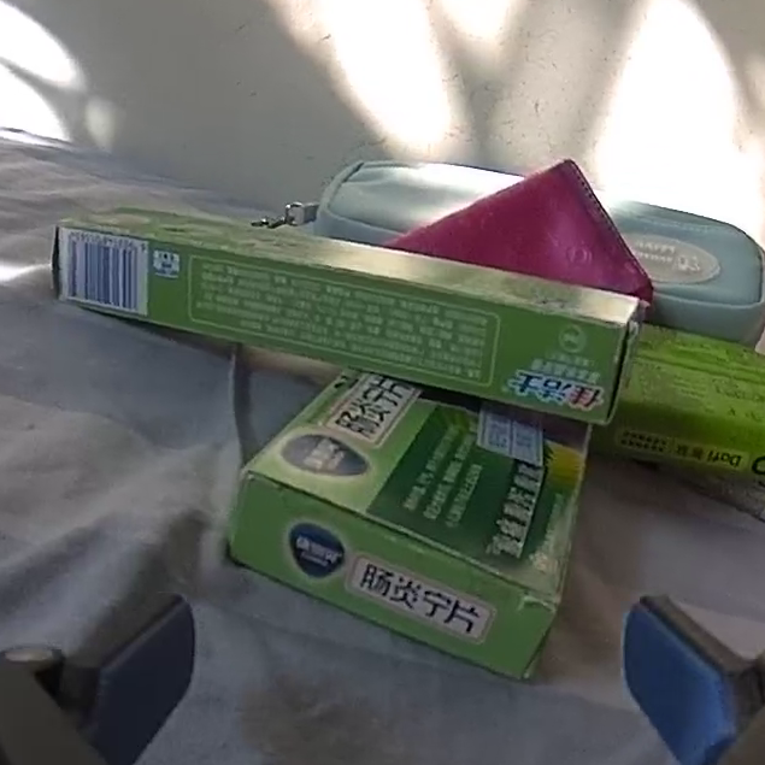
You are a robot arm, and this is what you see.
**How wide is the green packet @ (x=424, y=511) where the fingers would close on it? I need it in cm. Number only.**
8.1

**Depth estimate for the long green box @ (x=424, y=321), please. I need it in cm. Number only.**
26.4

